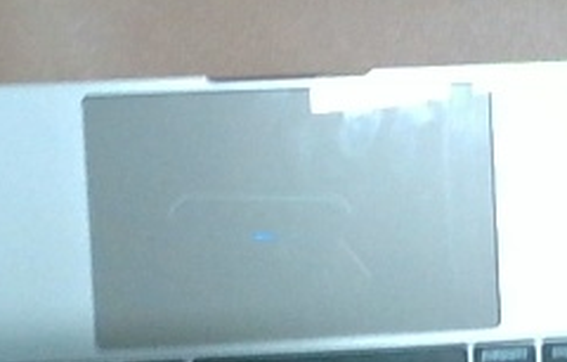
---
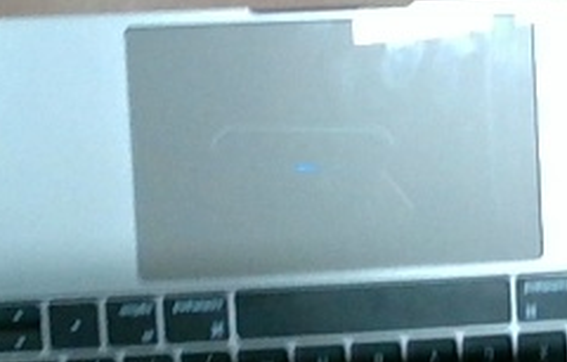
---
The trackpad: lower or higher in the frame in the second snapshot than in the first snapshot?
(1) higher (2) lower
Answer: 1
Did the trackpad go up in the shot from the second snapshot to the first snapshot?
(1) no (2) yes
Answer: 1
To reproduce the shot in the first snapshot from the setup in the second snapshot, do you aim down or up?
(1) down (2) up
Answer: 2
